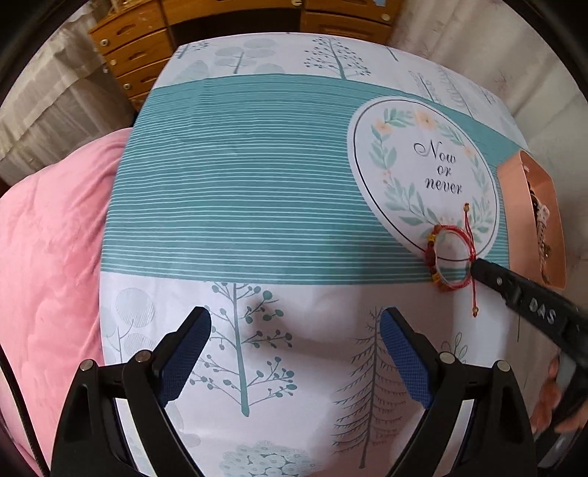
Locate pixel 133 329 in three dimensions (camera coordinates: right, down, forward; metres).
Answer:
(-0.134, 0.067, 0.146)

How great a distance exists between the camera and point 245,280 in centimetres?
15.9

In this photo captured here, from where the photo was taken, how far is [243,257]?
0.534 feet

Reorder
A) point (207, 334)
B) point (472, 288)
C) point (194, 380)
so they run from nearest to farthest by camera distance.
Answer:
point (207, 334) < point (194, 380) < point (472, 288)

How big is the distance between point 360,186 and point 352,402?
17.6 cm

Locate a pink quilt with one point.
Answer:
(48, 257)

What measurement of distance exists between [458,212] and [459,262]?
51 millimetres

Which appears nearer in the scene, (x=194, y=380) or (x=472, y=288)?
(x=194, y=380)

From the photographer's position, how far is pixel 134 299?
152 millimetres

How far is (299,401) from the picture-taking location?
0.143 meters

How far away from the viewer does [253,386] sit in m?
0.144

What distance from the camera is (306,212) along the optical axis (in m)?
0.171

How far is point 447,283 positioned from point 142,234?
266mm

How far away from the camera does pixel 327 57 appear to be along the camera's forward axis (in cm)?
21.7

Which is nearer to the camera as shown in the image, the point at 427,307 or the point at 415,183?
the point at 427,307

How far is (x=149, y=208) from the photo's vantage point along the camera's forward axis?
0.167 m

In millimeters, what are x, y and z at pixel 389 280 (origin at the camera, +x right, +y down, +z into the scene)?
(75, 25, 164)

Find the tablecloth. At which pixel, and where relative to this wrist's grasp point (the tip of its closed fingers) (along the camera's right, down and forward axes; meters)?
[239,191], offset (-0.042, -0.080, 0.042)

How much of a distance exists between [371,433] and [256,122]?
0.301m
